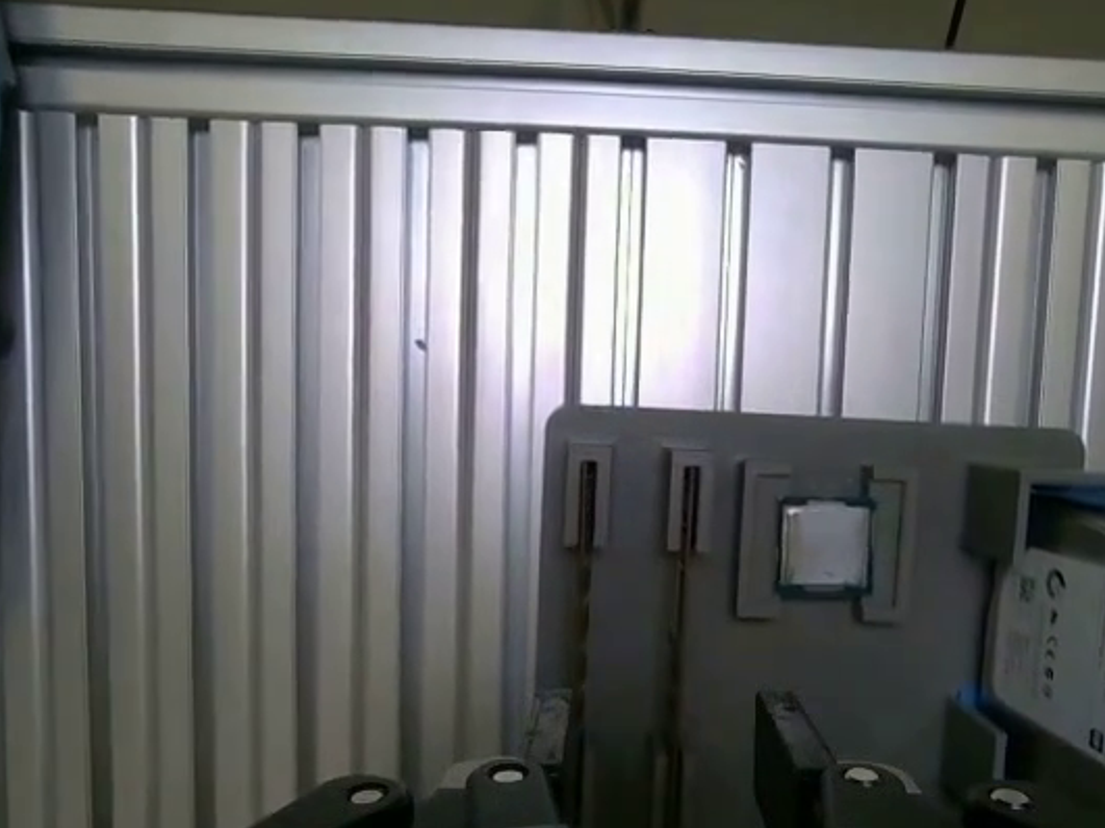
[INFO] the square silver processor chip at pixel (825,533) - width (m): 0.03
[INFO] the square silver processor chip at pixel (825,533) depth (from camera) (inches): 12
